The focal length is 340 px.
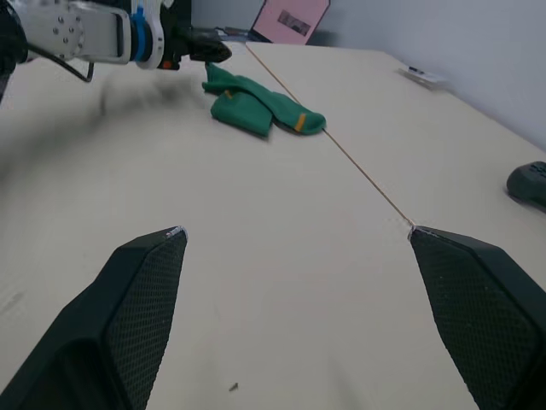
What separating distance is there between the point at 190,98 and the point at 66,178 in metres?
0.213

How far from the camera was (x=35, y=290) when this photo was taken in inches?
8.50

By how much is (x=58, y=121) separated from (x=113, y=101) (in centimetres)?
7.4

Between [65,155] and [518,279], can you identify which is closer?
[518,279]

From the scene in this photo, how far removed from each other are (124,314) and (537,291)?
78 mm

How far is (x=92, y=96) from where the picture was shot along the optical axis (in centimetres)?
40.6

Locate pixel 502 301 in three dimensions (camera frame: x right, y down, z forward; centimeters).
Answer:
(4.4, 1.9, 6.3)

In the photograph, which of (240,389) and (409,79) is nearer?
(240,389)

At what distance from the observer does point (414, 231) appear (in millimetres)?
101

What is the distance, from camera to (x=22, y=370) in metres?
0.053

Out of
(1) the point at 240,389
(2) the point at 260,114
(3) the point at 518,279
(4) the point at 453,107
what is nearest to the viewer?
(3) the point at 518,279

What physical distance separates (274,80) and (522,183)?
38.8 centimetres

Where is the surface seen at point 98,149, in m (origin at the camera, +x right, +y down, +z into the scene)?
(-0.177, -0.055, 0.336)

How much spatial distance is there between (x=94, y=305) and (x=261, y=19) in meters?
1.174

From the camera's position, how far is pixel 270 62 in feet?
2.046

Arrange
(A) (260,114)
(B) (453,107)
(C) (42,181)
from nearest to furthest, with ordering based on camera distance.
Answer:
(C) (42,181) → (A) (260,114) → (B) (453,107)

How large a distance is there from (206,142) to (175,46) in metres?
0.124

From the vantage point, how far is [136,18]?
34.6 cm

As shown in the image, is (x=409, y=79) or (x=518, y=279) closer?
(x=518, y=279)

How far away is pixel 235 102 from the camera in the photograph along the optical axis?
0.422 meters

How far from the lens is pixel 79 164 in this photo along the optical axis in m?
0.314

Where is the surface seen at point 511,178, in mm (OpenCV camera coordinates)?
(295, -31, 407)

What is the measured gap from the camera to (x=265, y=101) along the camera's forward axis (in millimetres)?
441
